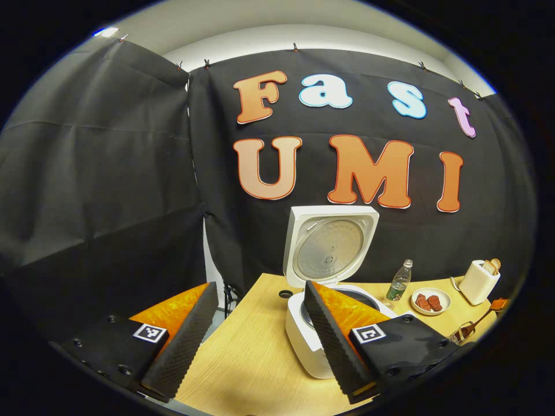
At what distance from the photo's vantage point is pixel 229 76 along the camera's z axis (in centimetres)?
72.1

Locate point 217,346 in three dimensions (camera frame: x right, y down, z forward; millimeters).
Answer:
(-150, 427, 341)

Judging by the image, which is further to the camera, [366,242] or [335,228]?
[366,242]

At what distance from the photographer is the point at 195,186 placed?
34.06 inches

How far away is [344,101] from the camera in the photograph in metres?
0.629

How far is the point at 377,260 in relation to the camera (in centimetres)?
70.7

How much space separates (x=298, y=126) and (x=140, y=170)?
65.0 centimetres

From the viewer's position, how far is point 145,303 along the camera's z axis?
48.8cm

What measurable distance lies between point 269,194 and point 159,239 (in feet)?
1.667

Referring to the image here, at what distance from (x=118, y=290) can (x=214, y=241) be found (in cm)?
60.7

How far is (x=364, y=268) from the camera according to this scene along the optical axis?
726mm

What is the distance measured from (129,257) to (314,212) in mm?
599

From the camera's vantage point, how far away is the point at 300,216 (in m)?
0.350

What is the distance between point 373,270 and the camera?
717 millimetres

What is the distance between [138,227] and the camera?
0.499m

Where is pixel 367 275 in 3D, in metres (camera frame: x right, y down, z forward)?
(0.424, 0.347, 0.727)

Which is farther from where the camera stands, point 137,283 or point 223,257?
point 223,257

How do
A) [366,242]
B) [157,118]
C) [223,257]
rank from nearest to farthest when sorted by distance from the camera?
[366,242], [157,118], [223,257]

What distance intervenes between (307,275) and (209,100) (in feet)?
3.349

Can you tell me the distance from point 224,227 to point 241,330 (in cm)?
61.3

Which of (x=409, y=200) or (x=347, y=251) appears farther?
(x=409, y=200)

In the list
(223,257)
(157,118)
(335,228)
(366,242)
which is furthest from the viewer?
(223,257)

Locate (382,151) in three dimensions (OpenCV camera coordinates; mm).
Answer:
(430, -256, 630)
